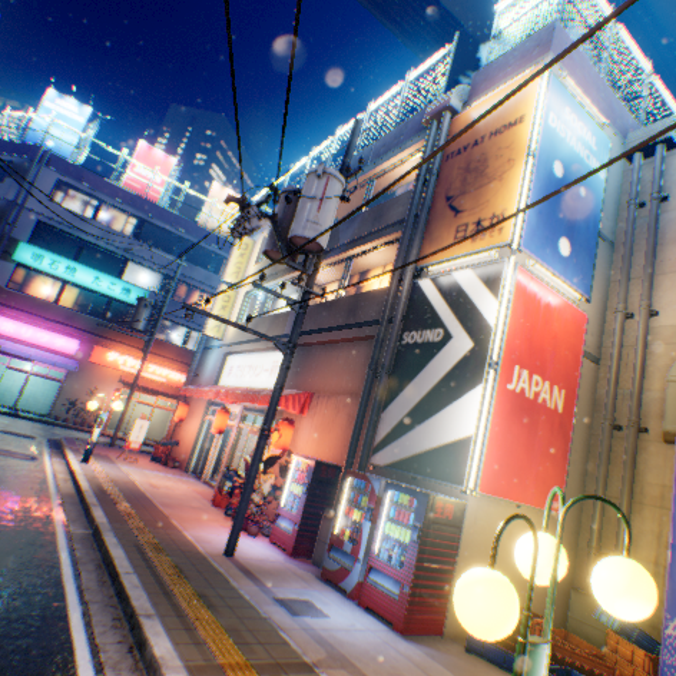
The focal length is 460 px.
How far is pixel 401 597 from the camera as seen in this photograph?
6.96 m

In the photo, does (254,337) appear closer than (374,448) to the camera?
No

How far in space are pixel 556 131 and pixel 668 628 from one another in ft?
30.3

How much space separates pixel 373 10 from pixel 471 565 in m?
28.1

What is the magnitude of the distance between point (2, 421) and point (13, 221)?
12.8 metres

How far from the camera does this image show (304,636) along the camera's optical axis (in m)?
5.87

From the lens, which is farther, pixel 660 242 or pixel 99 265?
pixel 99 265

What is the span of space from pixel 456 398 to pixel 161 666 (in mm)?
5901

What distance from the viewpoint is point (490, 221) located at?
9325 mm

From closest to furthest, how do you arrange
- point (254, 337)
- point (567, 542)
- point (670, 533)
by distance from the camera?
point (670, 533) < point (567, 542) < point (254, 337)

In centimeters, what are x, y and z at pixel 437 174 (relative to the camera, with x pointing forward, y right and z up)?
(1159, 255, 417)

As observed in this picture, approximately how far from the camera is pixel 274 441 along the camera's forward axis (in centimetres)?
1198

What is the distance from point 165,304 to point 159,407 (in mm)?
11832

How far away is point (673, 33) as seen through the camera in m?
20.5

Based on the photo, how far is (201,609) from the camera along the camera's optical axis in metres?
5.89

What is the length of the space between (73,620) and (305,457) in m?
5.77

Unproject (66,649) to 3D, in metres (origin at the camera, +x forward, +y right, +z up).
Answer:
(4.68, -2.70, -3.11)

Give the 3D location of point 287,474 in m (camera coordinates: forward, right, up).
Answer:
(11.66, -1.28, -3.47)

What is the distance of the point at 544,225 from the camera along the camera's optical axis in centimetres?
932

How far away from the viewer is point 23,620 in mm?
5021

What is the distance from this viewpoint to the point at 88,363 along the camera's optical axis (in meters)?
30.3

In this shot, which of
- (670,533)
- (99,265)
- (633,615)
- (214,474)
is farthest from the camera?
(99,265)

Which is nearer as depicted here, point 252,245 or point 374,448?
point 374,448
